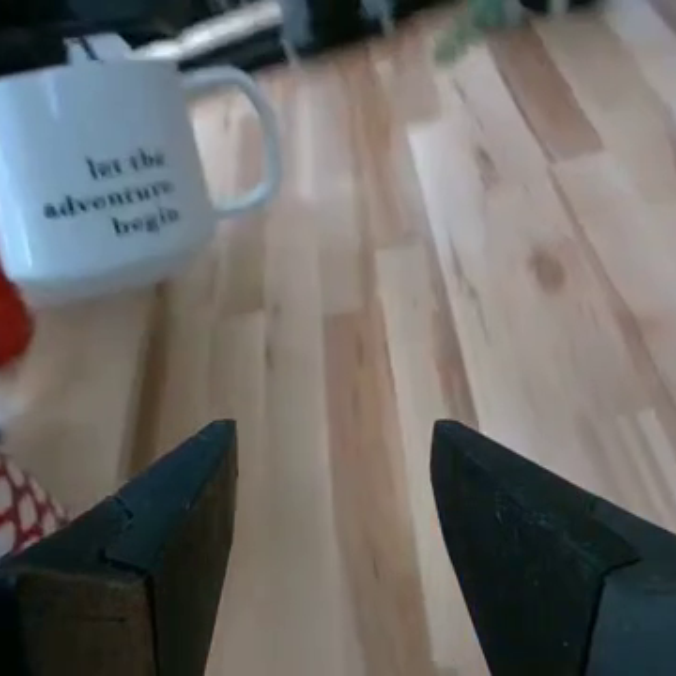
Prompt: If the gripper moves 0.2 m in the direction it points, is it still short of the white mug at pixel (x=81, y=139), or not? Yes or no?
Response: no

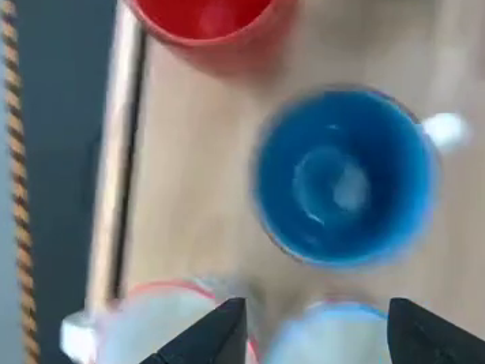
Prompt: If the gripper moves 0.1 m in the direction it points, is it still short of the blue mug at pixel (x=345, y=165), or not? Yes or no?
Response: yes

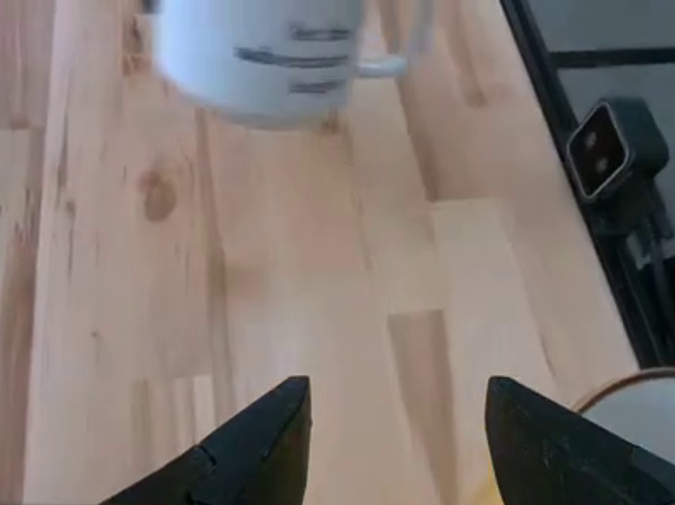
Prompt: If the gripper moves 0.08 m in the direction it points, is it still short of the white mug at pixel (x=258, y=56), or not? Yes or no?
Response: yes

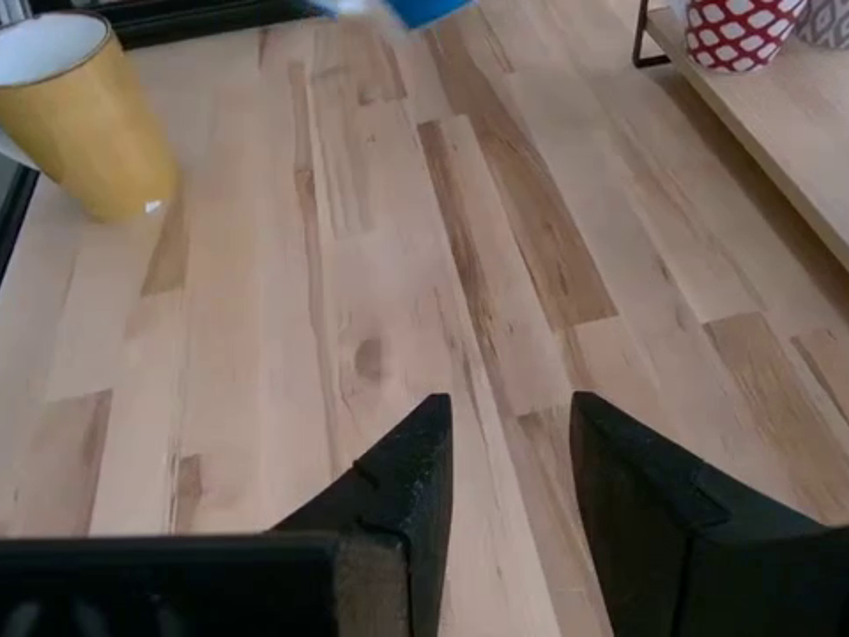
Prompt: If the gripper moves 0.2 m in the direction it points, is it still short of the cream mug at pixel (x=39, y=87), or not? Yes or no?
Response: yes

